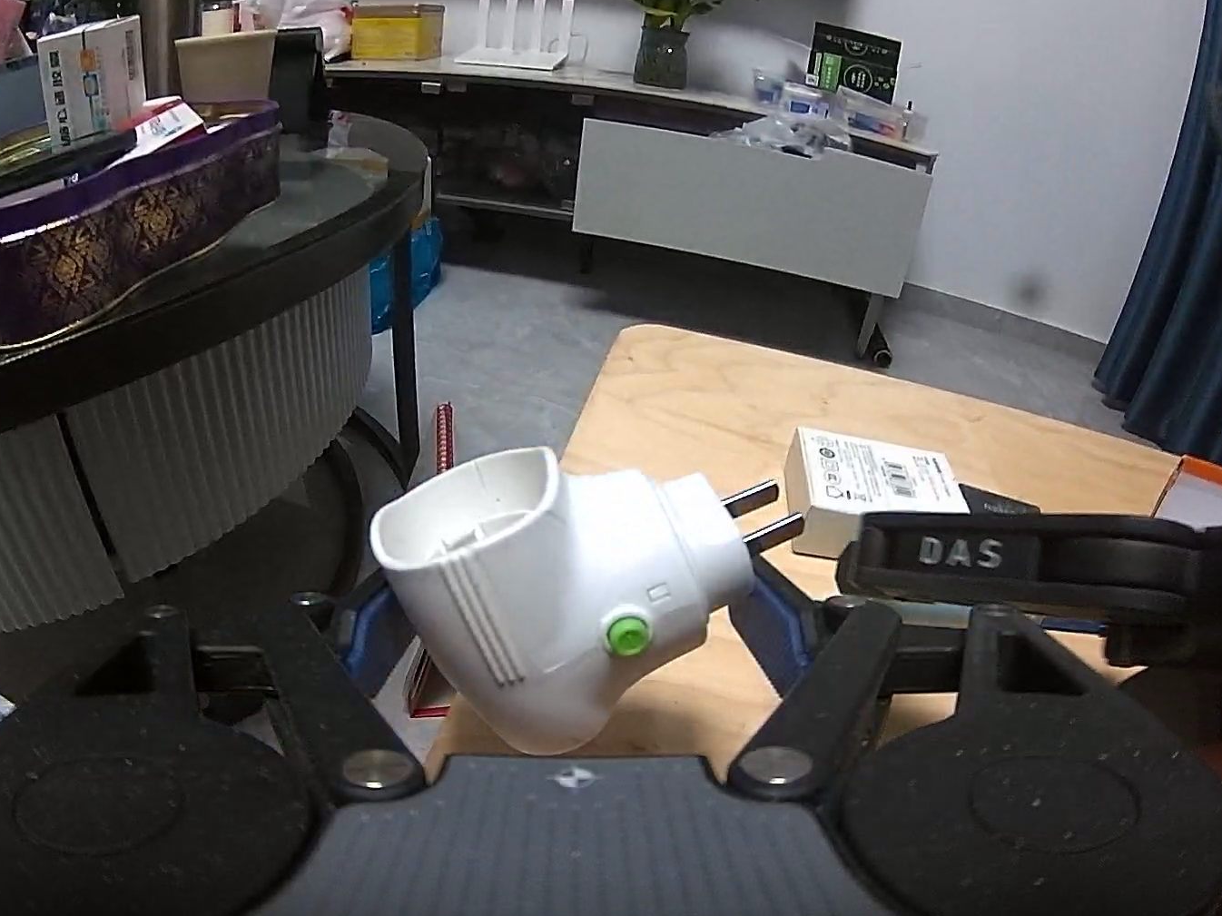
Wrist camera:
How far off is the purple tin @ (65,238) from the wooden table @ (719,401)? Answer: 34.7 cm.
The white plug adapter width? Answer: 6.2 cm.
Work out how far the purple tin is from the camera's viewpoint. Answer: 23.6 cm.
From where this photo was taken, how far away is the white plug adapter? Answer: 11.0 cm.
